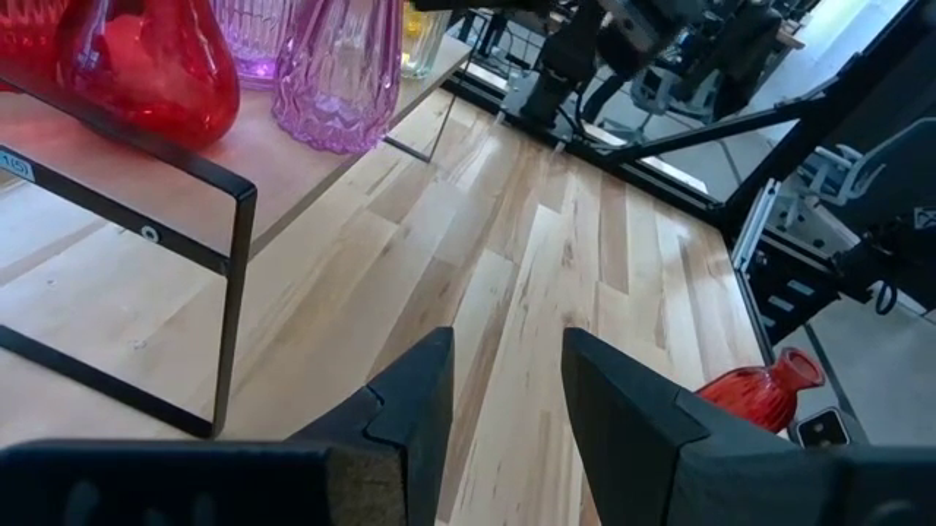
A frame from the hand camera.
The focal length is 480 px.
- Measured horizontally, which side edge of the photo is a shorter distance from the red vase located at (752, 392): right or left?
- right
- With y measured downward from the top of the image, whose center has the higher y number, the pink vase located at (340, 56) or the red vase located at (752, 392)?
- the red vase
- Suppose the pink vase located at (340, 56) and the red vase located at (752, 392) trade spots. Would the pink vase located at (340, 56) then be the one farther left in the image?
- no
